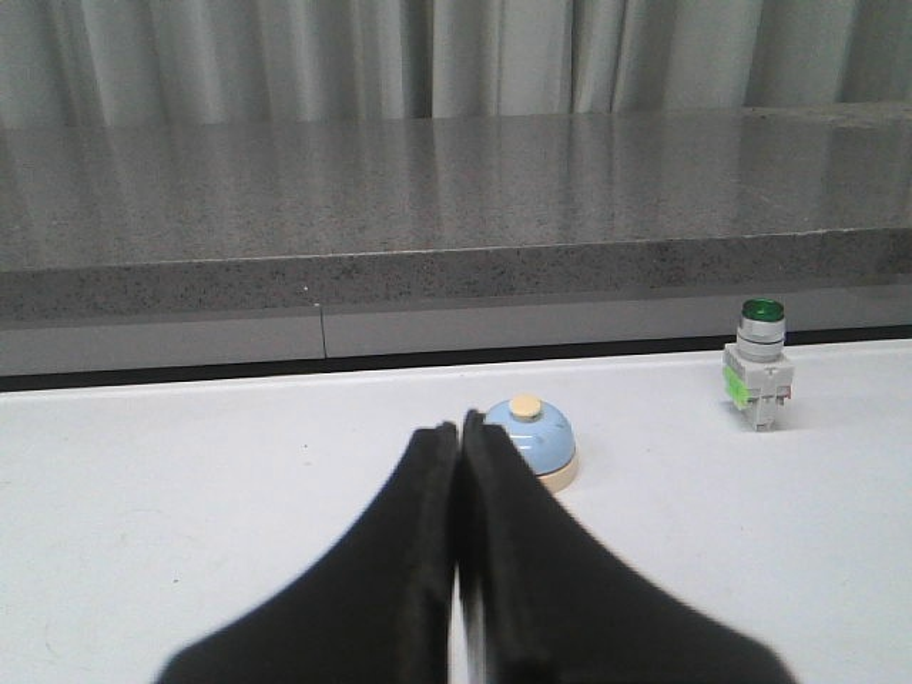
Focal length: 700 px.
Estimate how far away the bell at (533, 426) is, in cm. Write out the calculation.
Actual size ≈ 5.9 cm
Edges: (509, 400), (577, 474)
Apparent size = √((577 − 509)² + (474 − 400)²) = 100 px
Depth = focal length × actual size ÷ apparent size = 700 × 5.9 ÷ 100 = 41.3 cm
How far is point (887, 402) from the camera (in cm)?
48.1
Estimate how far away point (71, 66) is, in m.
1.060
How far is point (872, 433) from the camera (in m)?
0.448
